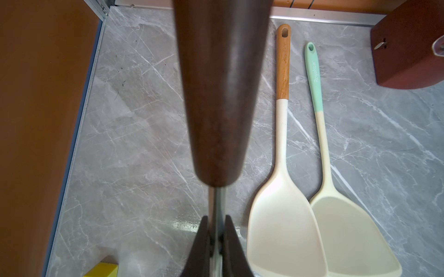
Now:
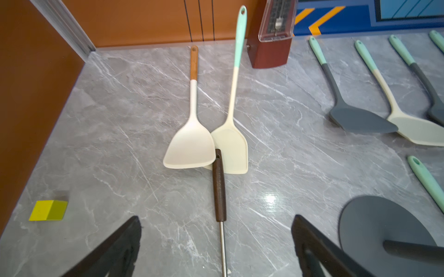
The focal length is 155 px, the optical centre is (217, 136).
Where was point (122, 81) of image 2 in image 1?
[168, 76]
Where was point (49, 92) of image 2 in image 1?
[60, 82]
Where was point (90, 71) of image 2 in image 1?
[116, 49]
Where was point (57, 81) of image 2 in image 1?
[67, 62]
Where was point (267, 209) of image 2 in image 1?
out of view
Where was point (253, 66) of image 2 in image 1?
[379, 82]
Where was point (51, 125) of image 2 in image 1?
[71, 131]
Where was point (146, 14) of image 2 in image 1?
out of view
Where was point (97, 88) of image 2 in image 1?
[131, 84]
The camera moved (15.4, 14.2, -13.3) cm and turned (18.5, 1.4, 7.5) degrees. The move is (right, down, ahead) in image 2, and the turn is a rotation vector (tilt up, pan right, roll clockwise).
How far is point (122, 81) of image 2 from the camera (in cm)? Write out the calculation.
In image 1: (168, 76)
Lens distortion: small
With the camera's turn undone = (168, 76) rotated by (-18.5, -1.4, -7.5) degrees = (163, 135)
Parallax in y = 135 - 81 = 54 px
Pixels from centre = 135 - 136 = -1 px
Depth = (focal length * move down - pixels from centre * move ahead) / parallax = (155 * 14.2 - (-1) * (-13.3)) / 54 = (2201 - 13.3) / 54 = 2187.7 / 54 = 40.5 cm
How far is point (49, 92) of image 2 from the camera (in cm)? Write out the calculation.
In image 1: (60, 82)
Lens distortion: small
With the camera's turn undone = (60, 82) rotated by (-18.5, -1.4, -7.5) degrees = (56, 154)
Parallax in y = 154 - 92 = 62 px
Pixels from centre = 154 - 136 = 18 px
Depth = (focal length * move down - pixels from centre * move ahead) / parallax = (155 * 14.2 - 18 * (-13.3)) / 62 = (2201 - (-239.4)) / 62 = 2440.4 / 62 = 39.4 cm
